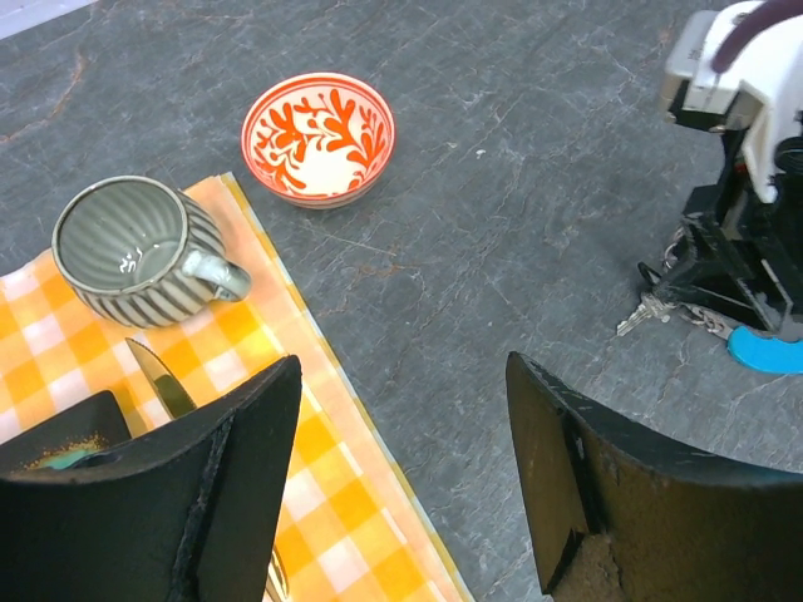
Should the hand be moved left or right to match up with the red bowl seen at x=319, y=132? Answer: left
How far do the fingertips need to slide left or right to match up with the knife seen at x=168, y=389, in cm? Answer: 17.2 centimeters left
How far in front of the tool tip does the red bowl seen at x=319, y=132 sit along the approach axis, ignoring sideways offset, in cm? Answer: 28.9 centimeters
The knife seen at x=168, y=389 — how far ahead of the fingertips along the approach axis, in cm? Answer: 9.7 centimeters
